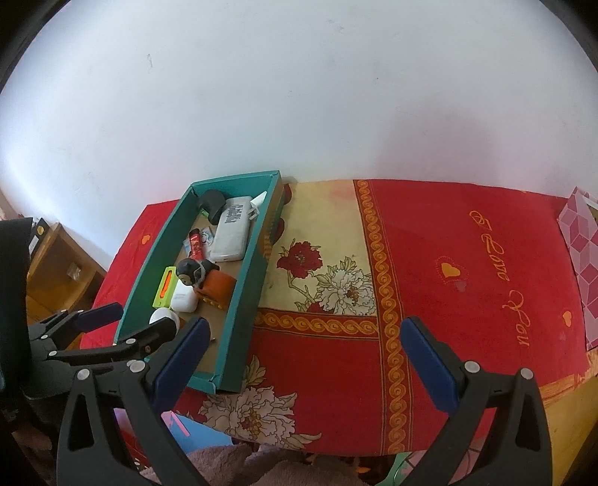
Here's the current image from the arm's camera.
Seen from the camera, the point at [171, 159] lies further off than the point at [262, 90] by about eleven centimetres.
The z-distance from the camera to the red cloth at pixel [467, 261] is twenty-five centimetres.
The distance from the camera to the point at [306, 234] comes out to thirty-three centimetres.
